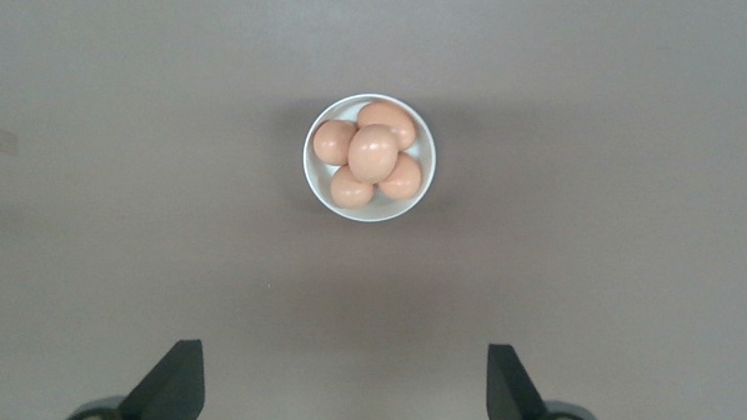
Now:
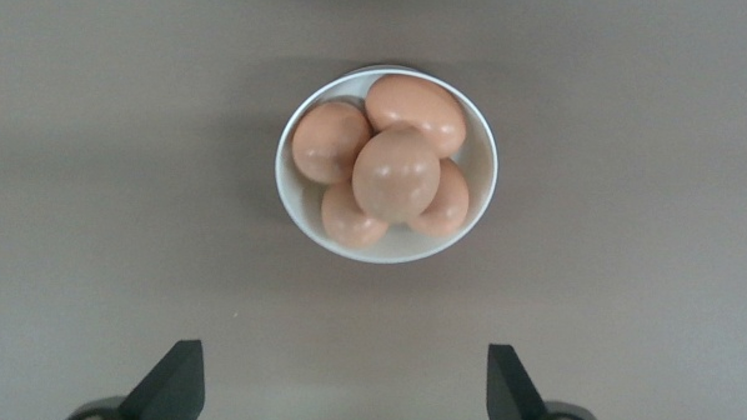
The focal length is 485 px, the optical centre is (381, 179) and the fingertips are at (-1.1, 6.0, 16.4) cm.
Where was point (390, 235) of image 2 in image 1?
[374, 201]
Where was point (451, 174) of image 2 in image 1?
[408, 160]
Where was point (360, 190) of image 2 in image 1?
[352, 164]
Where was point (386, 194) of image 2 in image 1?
[366, 163]
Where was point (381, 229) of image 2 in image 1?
[367, 195]
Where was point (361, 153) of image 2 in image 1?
[352, 140]
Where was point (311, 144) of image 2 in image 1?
[324, 138]
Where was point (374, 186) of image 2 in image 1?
[359, 159]
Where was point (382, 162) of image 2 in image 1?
[363, 142]
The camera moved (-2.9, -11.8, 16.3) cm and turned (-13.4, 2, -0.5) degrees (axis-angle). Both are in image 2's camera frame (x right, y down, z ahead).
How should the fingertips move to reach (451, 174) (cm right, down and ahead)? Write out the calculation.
Match in image 1: (408, 160)
Lens distortion: small
Corrected for the turn = (408, 160) rotated by (13.4, -2, 0.5) degrees = (392, 43)
Shift in y = 43 - 174 = -131 px
Pixels from centre = 43 - 179 = -136 px
Depth = (focal length * move down - pixels from centre * move ahead) / shift = (485 * (-11.8) - (-136) * 16.3) / (-131) = (-5723 - (-2216.8)) / (-131) = -3506.2 / (-131) = 26.8 cm
Right of the camera = (x - centre x) * depth / focal length = (451 - 381) * 26.8 / 485 = 3.9 cm
Down from the camera = (y - centre y) * depth / focal length = (174 - 179) * 26.8 / 485 = -0.3 cm
Offset = (right, down, depth) - fingertips = (3.9, -0.3, 26.8) - (-1.1, 6.0, 16.4) = (5.0, -6.3, 10.4) cm
Between the fingers? no
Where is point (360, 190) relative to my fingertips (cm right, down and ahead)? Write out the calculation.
Match in image 1: (352, 164)
Lens distortion: small
Corrected for the turn = (352, 164) rotated by (13.4, -2, 0.5) degrees = (334, 47)
Shift in y = 47 - 190 = -143 px
Pixels from centre = 47 - 179 = -132 px
Depth = (focal length * move down - pixels from centre * move ahead) / shift = (485 * (-11.8) - (-132) * 16.3) / (-143) = (-5723 - (-2151.6)) / (-143) = -3571.4 / (-143) = 25.0 cm
Right of the camera = (x - centre x) * depth / focal length = (360 - 381) * 25.0 / 485 = -1.1 cm
Down from the camera = (y - centre y) * depth / focal length = (190 - 179) * 25.0 / 485 = 0.6 cm
Offset = (right, down, depth) - fingertips = (-1.1, 0.6, 25.0) - (-1.1, 6.0, 16.4) = (0.0, -5.4, 8.6) cm
Between the fingers? no
